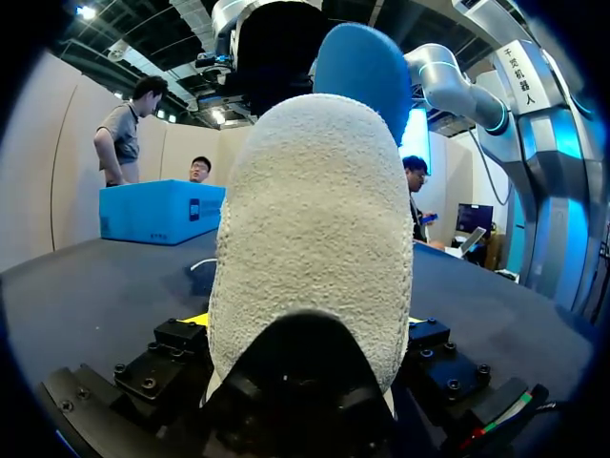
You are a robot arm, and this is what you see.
(1) What's the distance to the spot at (140, 220) from the camera position? A rough figure will do. Say it as you would aloud.
Solution: Thirty-five centimetres.
(2) Tell me the distance between the spot at (159, 279) and the spot at (437, 252). A rough figure will do. Say it as you would aloud.
Solution: Fifty-five centimetres.
(3) distance from camera to the spot at (165, 298)? A rough figure will do. Say it as you would aloud.
Solution: Sixteen centimetres.
